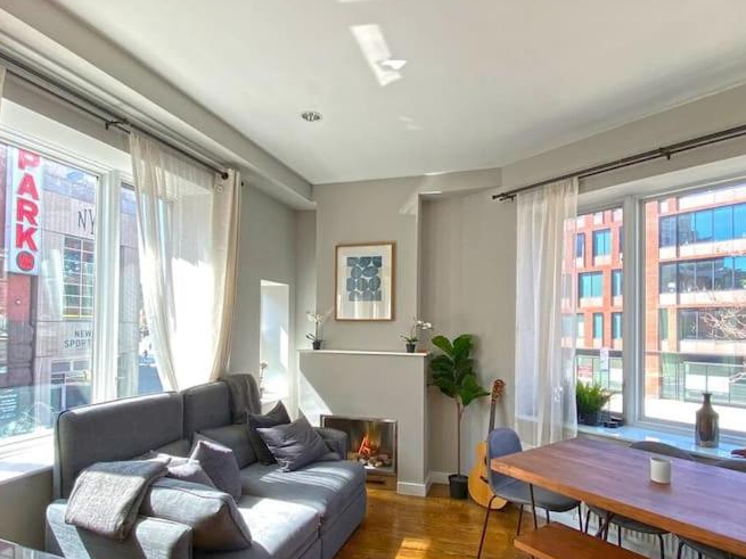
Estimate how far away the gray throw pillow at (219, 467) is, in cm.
240.6
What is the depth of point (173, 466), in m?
2.113
